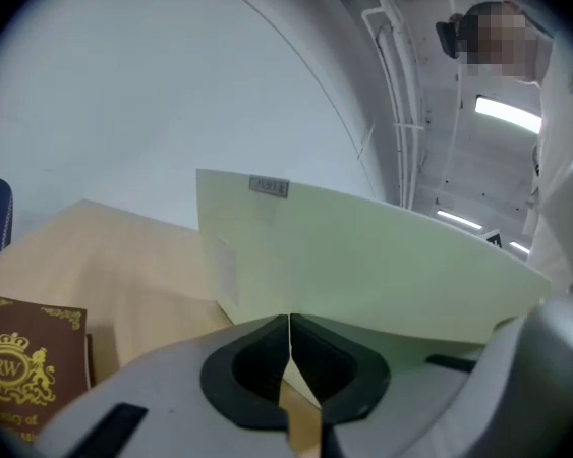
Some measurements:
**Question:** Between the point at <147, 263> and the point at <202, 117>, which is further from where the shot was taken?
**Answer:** The point at <202, 117>

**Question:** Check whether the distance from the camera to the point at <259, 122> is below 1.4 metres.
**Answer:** Yes

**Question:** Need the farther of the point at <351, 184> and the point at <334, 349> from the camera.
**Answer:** The point at <351, 184>

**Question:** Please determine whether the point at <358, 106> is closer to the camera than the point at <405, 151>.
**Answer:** Yes

